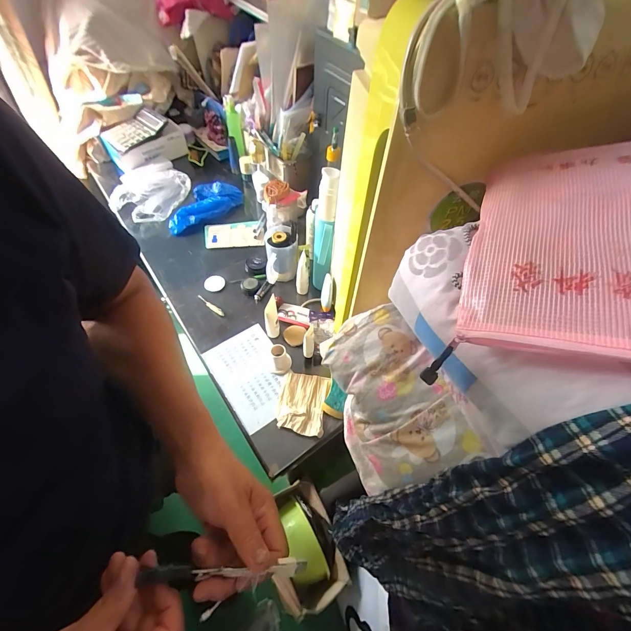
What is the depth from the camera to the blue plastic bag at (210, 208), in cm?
94.8
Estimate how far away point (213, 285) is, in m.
0.808
